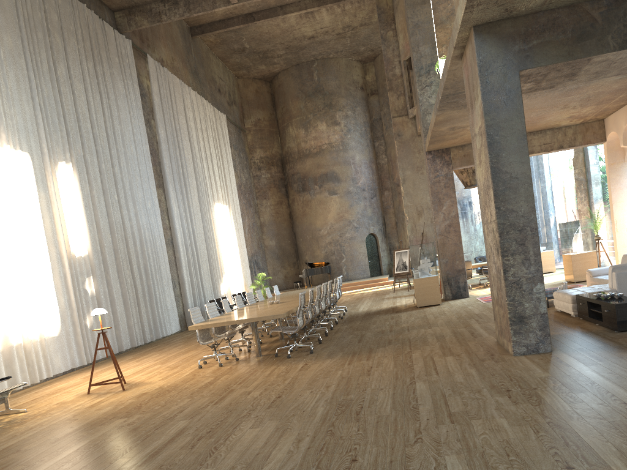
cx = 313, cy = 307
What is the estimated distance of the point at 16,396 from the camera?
29.7ft

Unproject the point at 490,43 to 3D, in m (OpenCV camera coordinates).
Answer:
(2.02, -3.01, 6.13)

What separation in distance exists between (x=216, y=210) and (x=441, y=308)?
11.6m

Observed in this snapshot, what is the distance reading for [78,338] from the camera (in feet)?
37.0

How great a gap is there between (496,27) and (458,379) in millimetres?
3995

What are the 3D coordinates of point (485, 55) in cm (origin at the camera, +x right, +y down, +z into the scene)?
(197, -288, 615)

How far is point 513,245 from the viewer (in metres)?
6.31

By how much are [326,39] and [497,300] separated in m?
21.6

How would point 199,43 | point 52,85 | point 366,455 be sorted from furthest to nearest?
point 199,43 → point 52,85 → point 366,455

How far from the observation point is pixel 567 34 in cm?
599

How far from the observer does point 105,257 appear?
41.6 ft

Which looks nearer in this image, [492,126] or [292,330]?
[492,126]

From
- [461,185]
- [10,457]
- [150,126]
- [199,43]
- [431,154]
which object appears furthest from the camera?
[461,185]

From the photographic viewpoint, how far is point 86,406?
24.1ft

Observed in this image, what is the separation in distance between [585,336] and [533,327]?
3.60ft

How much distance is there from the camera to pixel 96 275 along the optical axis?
12204mm

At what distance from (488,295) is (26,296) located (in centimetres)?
1051

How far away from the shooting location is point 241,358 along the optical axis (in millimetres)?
9459

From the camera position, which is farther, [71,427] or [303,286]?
[303,286]

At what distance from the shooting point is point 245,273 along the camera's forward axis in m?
23.9

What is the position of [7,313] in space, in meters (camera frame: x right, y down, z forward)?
(-5.28, 0.10, 9.29)

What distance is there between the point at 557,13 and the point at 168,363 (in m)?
8.24

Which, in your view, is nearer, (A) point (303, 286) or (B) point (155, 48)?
(B) point (155, 48)
